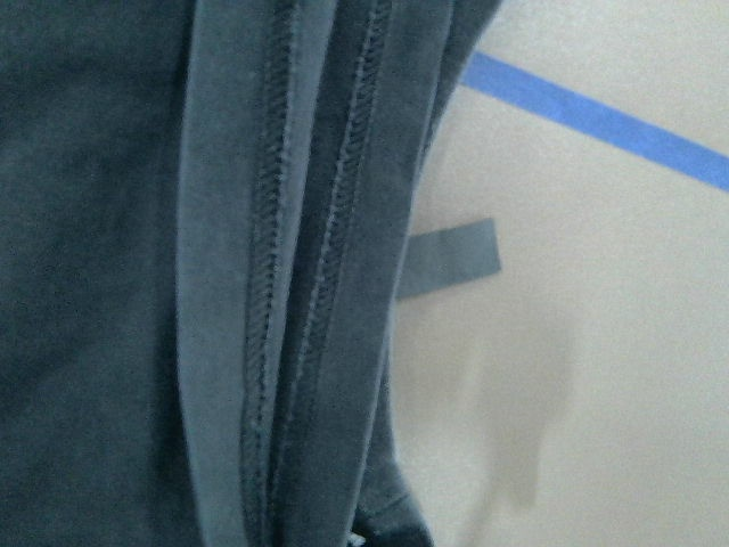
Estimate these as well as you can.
farther from viewpoint the spot at <570, 158> vs the spot at <67, 378> - the spot at <570, 158>
depth reading for the spot at <173, 516> - 13 cm
the spot at <202, 384> camera range - 13 cm
the spot at <31, 104> depth (from camera) - 12 cm
distance camera to the spot at <154, 71> - 12 cm
the spot at <277, 415> distance to camera - 13 cm
the spot at <154, 71> → the spot at <202, 384> length - 7 cm
